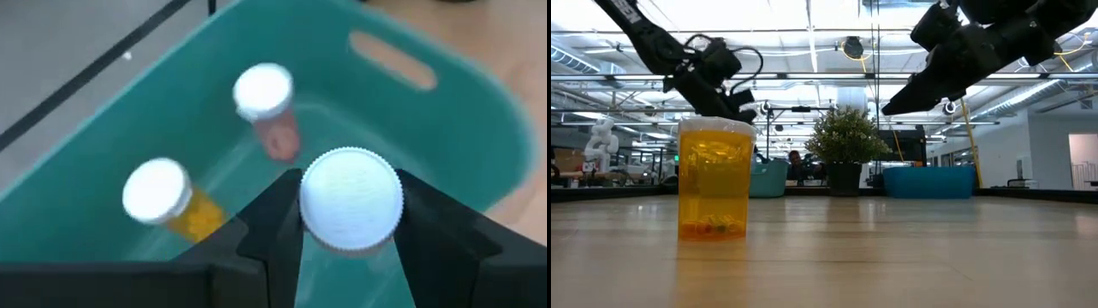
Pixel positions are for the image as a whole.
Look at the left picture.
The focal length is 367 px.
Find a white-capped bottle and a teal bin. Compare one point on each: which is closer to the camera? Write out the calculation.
White-capped bottle: at (350, 198), depth ≈ 8.7 cm
Teal bin: at (447, 120), depth ≈ 16.7 cm
Compare the depths: 8.7 < 16.7
Closer: white-capped bottle
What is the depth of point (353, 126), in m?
0.222
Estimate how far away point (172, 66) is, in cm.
16.3
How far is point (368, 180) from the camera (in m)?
0.089
